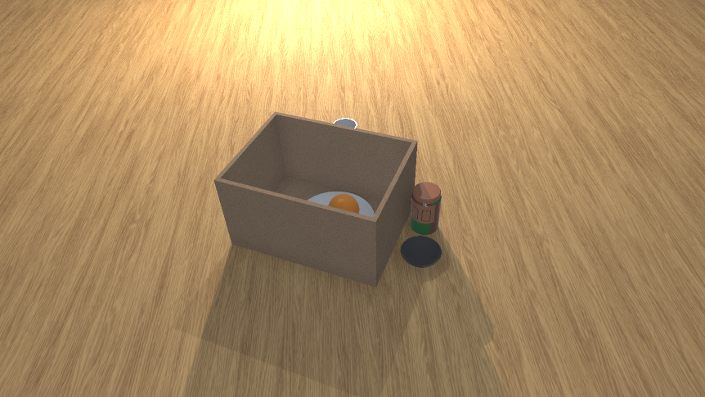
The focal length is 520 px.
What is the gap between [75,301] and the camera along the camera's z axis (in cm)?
124.6

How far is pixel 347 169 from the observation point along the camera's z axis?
1.442 metres

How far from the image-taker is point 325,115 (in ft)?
5.859

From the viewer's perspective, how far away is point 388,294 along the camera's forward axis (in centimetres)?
123.1

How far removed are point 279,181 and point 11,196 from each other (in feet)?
2.596

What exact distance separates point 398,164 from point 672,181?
0.794 m

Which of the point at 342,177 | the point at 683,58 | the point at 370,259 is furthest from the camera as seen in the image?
the point at 683,58

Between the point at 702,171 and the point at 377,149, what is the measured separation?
3.130 feet

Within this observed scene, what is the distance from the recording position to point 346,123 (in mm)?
1597

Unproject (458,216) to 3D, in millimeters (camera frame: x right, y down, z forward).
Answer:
(284, 48, 1411)

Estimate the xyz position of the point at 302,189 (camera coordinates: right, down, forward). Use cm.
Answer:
(-14.5, -2.6, 150.8)

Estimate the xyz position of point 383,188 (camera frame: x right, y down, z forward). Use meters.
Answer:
(0.084, -0.027, 1.436)

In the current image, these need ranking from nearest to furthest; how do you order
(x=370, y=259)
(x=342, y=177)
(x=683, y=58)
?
1. (x=370, y=259)
2. (x=342, y=177)
3. (x=683, y=58)

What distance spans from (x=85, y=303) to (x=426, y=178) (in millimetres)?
949

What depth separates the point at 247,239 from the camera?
1.324 metres

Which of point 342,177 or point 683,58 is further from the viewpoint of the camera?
point 683,58

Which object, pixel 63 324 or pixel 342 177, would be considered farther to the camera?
pixel 342 177

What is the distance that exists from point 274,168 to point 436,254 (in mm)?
511

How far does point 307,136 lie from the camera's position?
141.7 cm

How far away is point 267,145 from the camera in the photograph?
1398 mm

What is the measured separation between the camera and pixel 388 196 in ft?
3.791

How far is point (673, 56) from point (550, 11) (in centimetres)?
55.7
